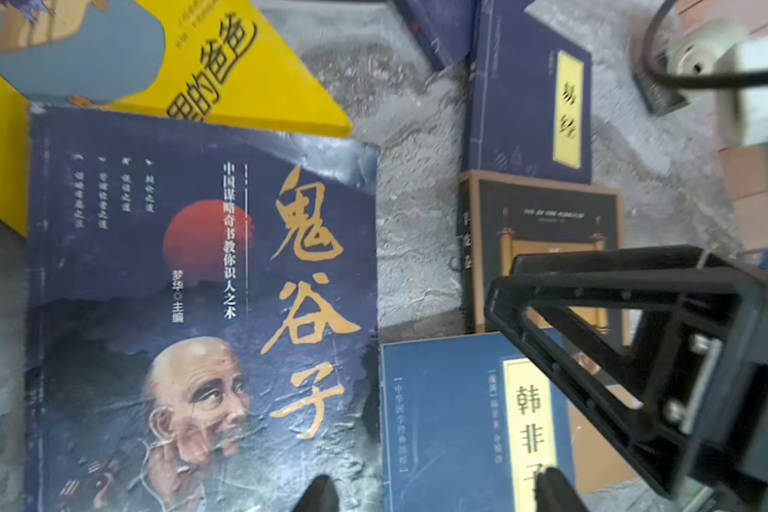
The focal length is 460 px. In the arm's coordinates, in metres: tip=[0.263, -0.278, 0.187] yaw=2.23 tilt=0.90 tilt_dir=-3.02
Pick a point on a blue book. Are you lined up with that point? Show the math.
Blue book: pixel (445, 448)
Spot straight below the gripper: (262, 418)
Gap right in the picture ~ 0.106 m
Gap up in the picture ~ -0.023 m
Picture right, in the arm's axes = (cos(yaw), sin(yaw)) = (cos(2.23), sin(2.23)) = (-0.612, 0.790)
Picture up, in the arm's axes = (-sin(yaw), cos(yaw)) = (-0.790, -0.612)
Move = gap right * picture right + gap up * picture up = 0.106 * (-0.612, 0.790) + (-0.023) * (-0.790, -0.612) = (-0.047, 0.098) m
Goal = tip + move = (0.263, -0.278) + (-0.047, 0.098) = (0.216, -0.180) m
Distance to move = sqrt((-0.047)**2 + 0.098**2) = 0.109 m
Lined up (within 0.02 m)? 0.109 >= 0.02, so no
